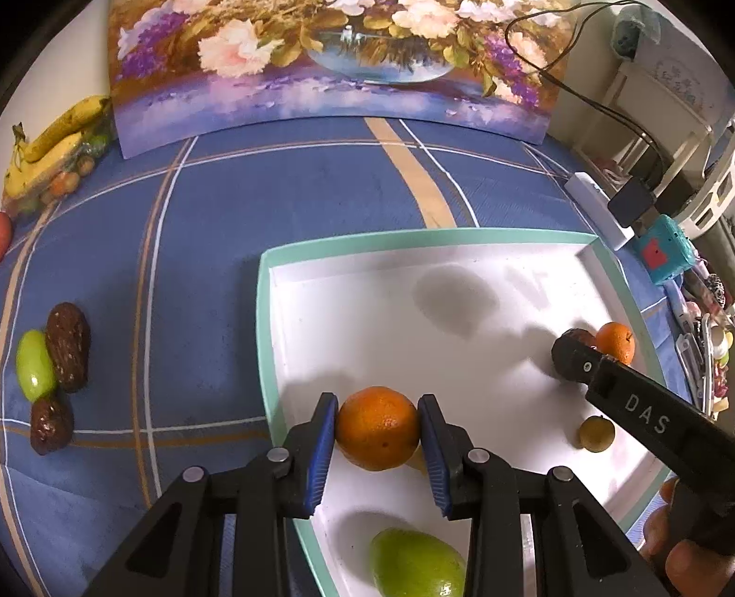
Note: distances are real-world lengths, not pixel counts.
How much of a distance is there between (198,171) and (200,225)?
0.075m

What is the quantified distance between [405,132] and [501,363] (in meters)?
0.261

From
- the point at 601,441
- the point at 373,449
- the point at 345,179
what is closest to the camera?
the point at 373,449

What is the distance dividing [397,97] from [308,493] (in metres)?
0.367

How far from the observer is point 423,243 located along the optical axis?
17.0 centimetres

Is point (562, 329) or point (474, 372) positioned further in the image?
point (562, 329)

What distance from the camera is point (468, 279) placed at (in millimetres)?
186

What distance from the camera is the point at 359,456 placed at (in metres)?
0.095

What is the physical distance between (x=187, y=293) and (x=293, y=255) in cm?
7.3

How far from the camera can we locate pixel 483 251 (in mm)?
191

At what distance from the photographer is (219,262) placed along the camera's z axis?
0.165 meters

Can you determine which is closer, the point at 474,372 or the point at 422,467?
the point at 422,467

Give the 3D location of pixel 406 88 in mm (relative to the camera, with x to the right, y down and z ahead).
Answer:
(43, -251, 273)

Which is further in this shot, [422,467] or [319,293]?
[319,293]

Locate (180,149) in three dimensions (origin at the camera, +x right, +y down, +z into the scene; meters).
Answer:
(-0.198, -0.164, 0.227)

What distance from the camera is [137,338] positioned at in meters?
0.132

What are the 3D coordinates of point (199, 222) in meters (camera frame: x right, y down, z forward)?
(-0.121, -0.058, 0.178)

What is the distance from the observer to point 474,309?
0.573 ft

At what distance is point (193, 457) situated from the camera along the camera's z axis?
109mm

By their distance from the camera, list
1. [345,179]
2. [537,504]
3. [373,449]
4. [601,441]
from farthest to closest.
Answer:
[345,179] > [601,441] > [373,449] > [537,504]

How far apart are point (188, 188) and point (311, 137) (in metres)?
0.126

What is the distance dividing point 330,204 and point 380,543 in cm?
20.6

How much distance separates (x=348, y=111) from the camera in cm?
28.1
